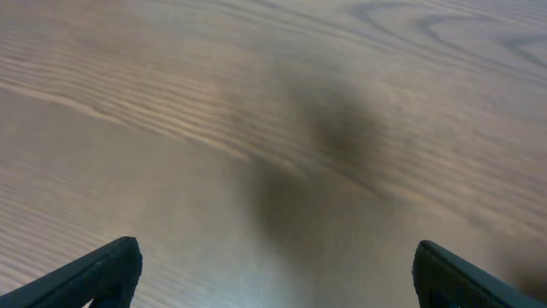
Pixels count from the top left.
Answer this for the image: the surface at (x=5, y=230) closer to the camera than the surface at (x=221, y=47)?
yes
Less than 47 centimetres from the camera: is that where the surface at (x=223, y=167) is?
yes
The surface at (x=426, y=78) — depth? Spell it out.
thirty-four centimetres
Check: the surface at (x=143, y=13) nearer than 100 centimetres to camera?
yes
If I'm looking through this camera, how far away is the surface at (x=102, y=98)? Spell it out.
thirty-four centimetres
